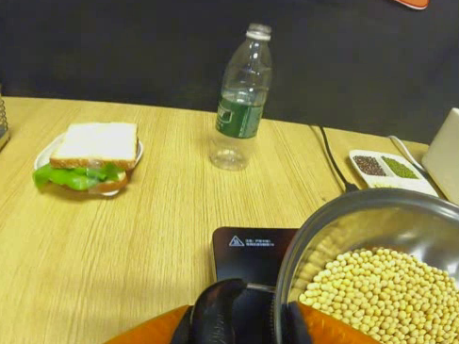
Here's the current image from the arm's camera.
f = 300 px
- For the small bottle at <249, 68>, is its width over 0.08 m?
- No.
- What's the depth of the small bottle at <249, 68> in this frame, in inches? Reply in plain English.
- From the viewpoint of this photo, the small bottle at <249, 68> is 13.9 in away.
